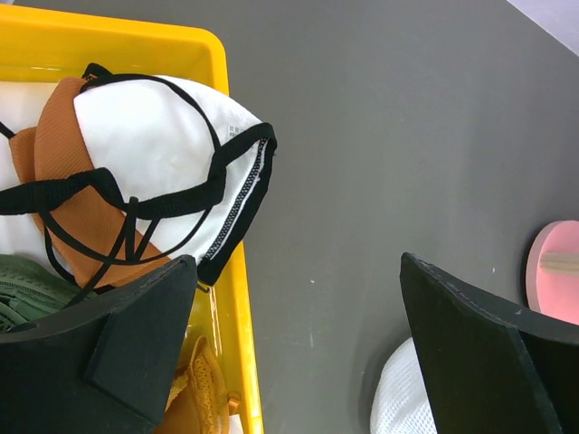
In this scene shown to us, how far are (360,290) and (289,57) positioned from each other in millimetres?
262

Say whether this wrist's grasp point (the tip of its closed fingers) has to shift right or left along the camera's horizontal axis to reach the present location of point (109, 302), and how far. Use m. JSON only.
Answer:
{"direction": "left", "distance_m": 0.050}

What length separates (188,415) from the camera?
9.43 inches

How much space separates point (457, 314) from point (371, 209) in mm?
312

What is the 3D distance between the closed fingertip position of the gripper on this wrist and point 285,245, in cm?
20.8

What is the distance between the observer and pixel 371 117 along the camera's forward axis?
1.339 feet

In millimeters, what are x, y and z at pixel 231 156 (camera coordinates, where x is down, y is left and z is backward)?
(-40, 42, -235)

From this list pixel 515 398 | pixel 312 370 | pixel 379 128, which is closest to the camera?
pixel 515 398

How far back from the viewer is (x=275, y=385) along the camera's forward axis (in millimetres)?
345

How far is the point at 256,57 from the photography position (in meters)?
0.355

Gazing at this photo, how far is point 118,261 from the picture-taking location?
0.702 ft

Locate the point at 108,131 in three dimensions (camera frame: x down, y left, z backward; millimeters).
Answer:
(-59, 127, -239)

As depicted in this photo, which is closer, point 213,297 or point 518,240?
point 213,297

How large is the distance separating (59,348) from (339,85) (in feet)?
1.253

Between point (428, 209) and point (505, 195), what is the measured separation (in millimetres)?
147

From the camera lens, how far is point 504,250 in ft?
1.602

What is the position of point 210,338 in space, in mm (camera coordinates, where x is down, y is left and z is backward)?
(106, 73, -308)

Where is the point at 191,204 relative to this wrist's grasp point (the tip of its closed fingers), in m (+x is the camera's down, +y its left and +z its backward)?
(-0.027, 0.067, -0.078)

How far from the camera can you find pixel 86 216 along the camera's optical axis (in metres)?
0.221

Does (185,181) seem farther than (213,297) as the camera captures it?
No

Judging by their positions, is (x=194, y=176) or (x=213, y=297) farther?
(x=213, y=297)

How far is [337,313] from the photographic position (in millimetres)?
377

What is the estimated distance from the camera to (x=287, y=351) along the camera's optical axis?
35.2 centimetres

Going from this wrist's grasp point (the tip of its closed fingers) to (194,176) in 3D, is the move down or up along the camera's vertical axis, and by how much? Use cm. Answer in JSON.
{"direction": "up", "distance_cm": 4.9}

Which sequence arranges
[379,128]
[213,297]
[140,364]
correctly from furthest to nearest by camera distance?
[379,128]
[213,297]
[140,364]

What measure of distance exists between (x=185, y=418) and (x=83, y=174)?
17.5cm

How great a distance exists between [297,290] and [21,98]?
0.913ft
